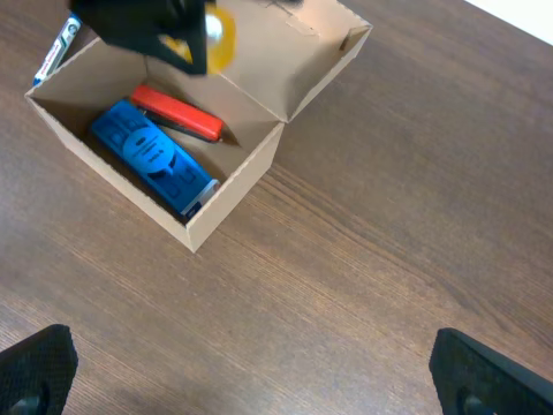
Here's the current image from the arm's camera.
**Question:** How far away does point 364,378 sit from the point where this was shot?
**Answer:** 38.5 centimeters.

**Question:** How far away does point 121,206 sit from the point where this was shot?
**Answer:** 39.9 centimeters.

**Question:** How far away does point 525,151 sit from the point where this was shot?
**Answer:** 50.0 centimeters.

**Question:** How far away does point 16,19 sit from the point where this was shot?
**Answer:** 44.8 centimeters.

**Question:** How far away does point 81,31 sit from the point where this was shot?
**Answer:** 45.7 centimeters.

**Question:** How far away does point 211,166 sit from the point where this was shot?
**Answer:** 42.8 centimeters.

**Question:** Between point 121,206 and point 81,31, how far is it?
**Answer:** 24.3 centimeters.

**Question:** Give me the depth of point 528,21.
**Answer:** 55.7 centimeters.

